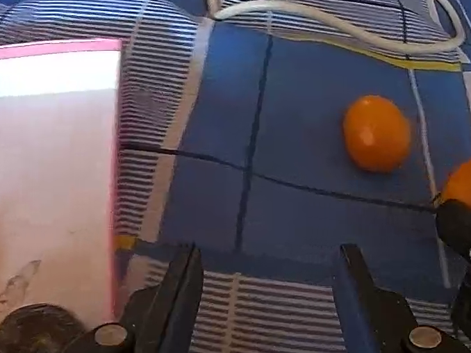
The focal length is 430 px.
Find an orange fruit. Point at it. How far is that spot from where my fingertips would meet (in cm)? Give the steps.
Where the fingertips would meet: pixel (263, 251), depth: about 13.1 cm
Orange fruit: pixel (374, 129), depth: about 19.6 cm
Ahead = object depth - fingertip depth = 19.6 - 13.1 = 6.5 cm
Right of the fingertips: about 5.2 cm
Down from the fingertips: about -4.0 cm
Total distance = sqrt(ahead^2 + right^2 + down^2) = sqrt(6.5^2 + 5.2^2 + (-4.0)^2) = 9.2 cm
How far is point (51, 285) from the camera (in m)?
0.14
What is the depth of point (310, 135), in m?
0.21
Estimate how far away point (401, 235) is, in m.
0.18
